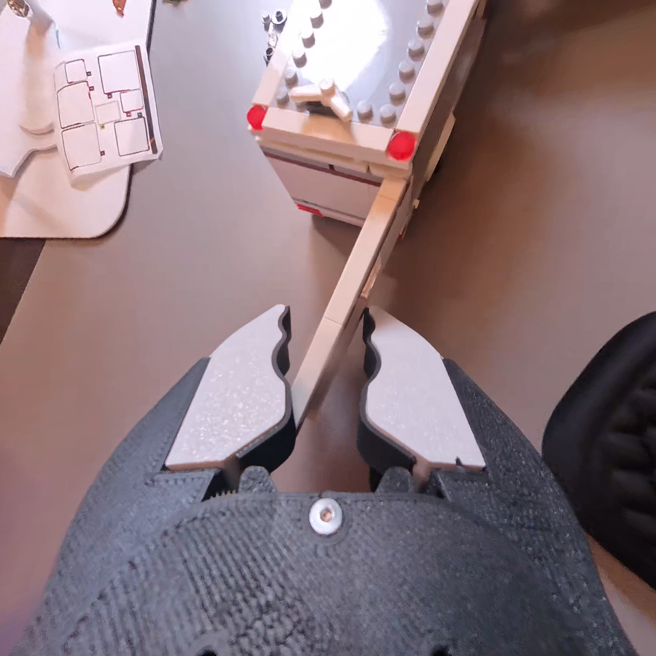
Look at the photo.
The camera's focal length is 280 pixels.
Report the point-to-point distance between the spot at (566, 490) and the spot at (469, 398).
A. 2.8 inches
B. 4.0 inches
B
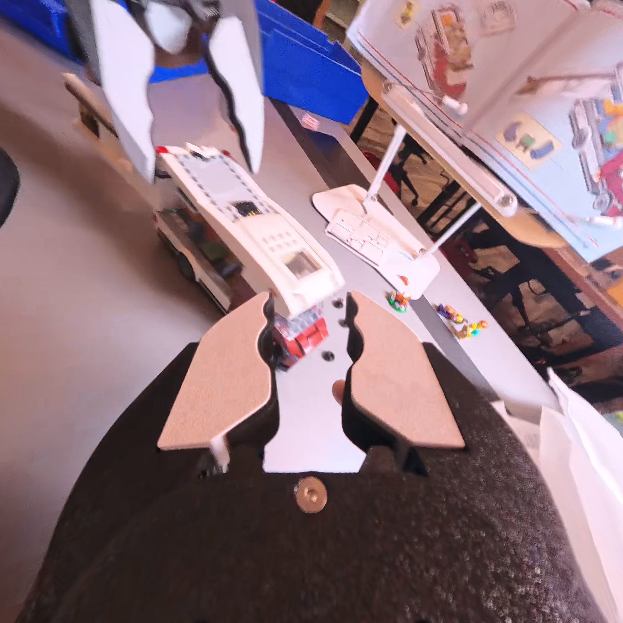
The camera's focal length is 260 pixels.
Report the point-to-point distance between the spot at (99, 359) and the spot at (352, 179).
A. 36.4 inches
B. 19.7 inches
B
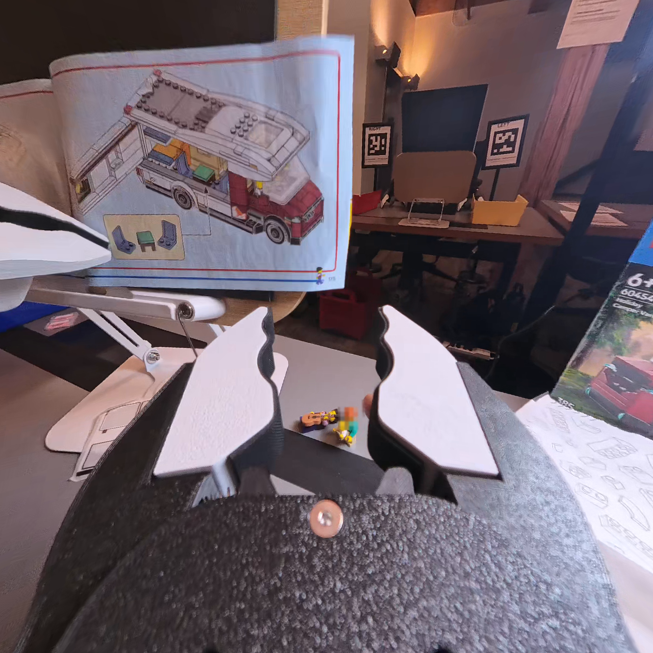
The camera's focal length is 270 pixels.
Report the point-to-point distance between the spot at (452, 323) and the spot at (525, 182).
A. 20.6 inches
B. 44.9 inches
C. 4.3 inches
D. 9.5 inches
B
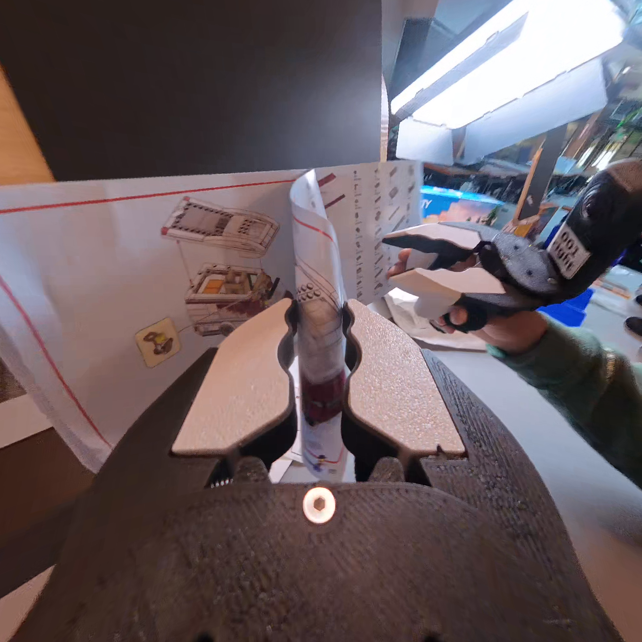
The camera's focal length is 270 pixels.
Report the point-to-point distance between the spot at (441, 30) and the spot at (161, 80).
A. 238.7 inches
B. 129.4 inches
A
